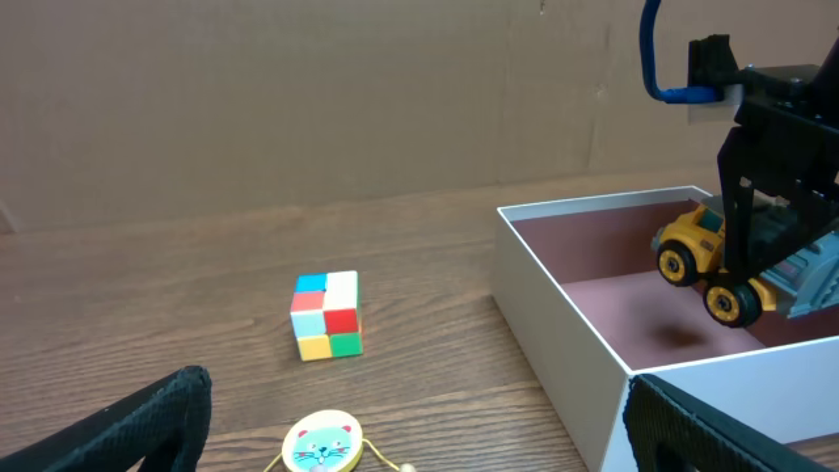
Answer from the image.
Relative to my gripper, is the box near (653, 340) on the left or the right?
Going by the photo, right.
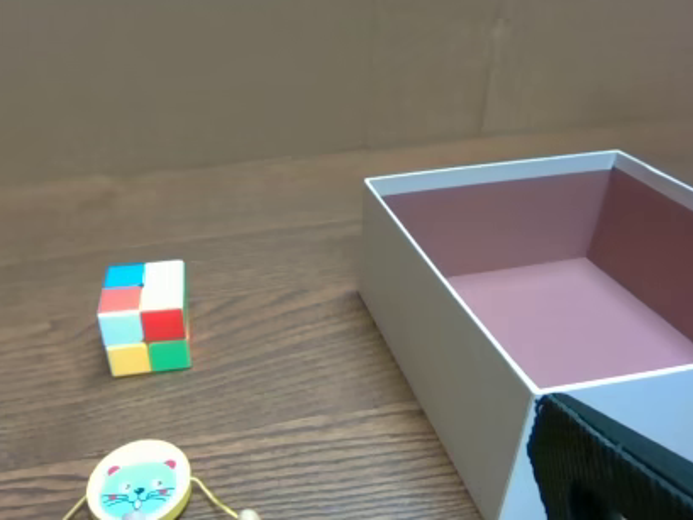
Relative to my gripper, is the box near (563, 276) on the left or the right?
Going by the photo, right.
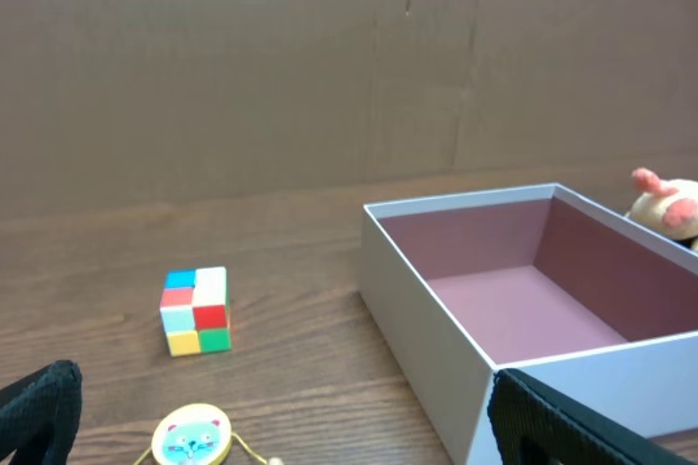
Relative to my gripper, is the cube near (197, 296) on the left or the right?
Going by the photo, left.
